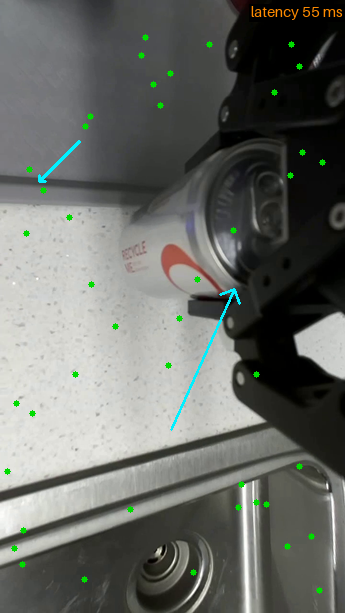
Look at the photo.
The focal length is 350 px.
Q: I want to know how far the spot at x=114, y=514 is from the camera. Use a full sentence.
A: The spot at x=114, y=514 sits 258 mm from the camera.
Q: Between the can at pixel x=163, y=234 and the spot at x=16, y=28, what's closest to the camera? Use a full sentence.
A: The nearer to the camera, of the can at pixel x=163, y=234 and the spot at x=16, y=28, is the can at pixel x=163, y=234.
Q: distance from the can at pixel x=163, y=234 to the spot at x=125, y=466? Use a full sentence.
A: Measured in 3D, the distance from the can at pixel x=163, y=234 to the spot at x=125, y=466 is 188 mm.
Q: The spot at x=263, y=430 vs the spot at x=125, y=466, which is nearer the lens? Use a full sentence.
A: Between the spot at x=125, y=466 and the spot at x=263, y=430, the nearer to the camera turns out to be the spot at x=125, y=466.
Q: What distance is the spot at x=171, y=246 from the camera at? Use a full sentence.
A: The range from the camera to the spot at x=171, y=246 is 146 mm.
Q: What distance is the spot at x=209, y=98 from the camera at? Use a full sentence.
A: In this image, the depth of the spot at x=209, y=98 is roughly 288 mm.
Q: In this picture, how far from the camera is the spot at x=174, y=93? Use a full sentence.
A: The spot at x=174, y=93 sits 274 mm from the camera.
